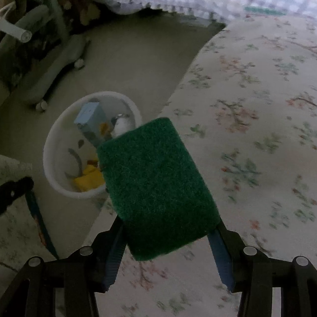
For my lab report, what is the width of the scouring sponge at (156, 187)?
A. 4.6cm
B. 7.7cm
A.
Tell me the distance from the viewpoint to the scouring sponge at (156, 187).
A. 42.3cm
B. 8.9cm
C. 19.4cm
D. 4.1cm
B.
